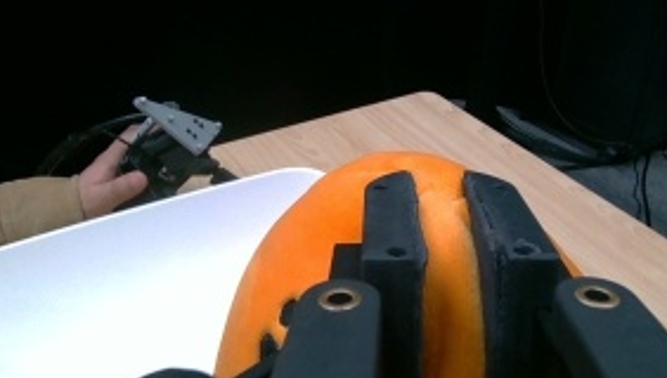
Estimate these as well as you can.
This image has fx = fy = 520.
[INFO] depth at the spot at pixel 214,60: 1340 mm.
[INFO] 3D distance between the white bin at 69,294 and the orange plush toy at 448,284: 344 mm.
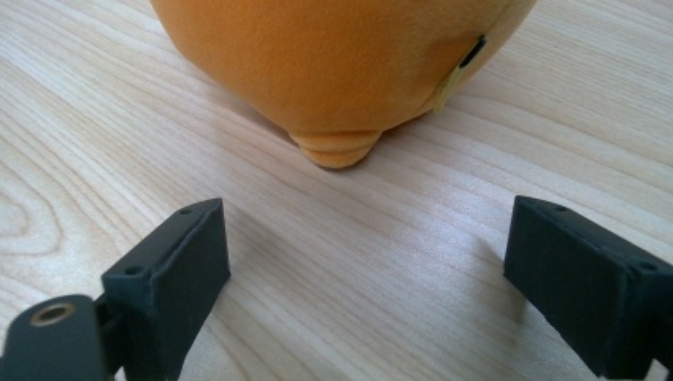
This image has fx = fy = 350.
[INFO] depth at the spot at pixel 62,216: 113 mm.
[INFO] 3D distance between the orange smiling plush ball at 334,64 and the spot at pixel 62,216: 104 mm.
